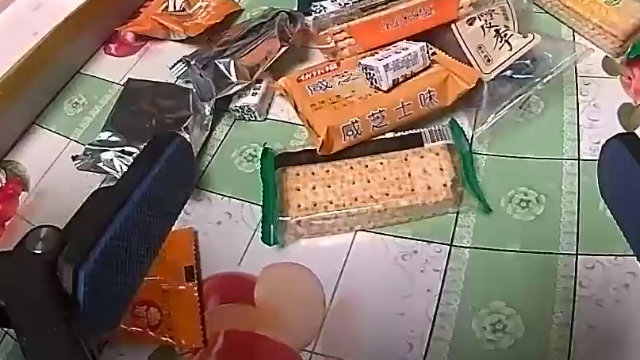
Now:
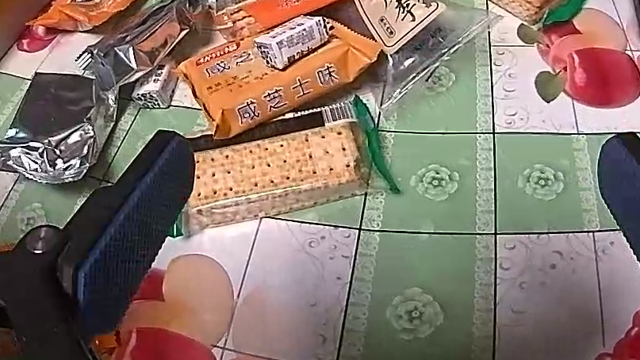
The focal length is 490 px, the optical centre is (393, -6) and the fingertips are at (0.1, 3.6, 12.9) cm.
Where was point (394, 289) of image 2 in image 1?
[480, 301]
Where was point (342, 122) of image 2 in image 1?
[440, 143]
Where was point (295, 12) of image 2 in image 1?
[396, 36]
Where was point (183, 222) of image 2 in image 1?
[278, 231]
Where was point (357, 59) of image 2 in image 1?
[456, 85]
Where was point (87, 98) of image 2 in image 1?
[184, 107]
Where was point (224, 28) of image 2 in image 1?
[326, 47]
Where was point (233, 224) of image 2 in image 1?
[328, 236]
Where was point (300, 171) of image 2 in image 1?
[400, 188]
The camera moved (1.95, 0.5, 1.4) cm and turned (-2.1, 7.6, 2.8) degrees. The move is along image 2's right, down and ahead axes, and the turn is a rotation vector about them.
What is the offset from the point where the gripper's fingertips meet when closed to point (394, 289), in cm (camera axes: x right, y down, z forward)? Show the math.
Match in image 1: (480, 301)
Lens distortion: too large to triangulate
Estimated depth ≈ 17.7 cm
Right of the camera ≈ 0.0 cm
Down from the camera ≈ 12.2 cm
Offset = (right, down, depth) - fingertips = (0.0, 12.2, 17.7) - (0.1, 3.6, 12.9) = (-0.1, 8.6, 4.8) cm
Between the fingers? no
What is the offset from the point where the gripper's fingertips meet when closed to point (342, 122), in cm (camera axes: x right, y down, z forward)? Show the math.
Match in image 1: (440, 143)
Lens distortion: too large to triangulate
Estimated depth ≈ 22.7 cm
Right of the camera ≈ -2.4 cm
Down from the camera ≈ 6.1 cm
Offset = (right, down, depth) - fingertips = (-2.4, 6.1, 22.7) - (0.1, 3.6, 12.9) = (-2.5, 2.5, 9.8) cm
Between the fingers? no
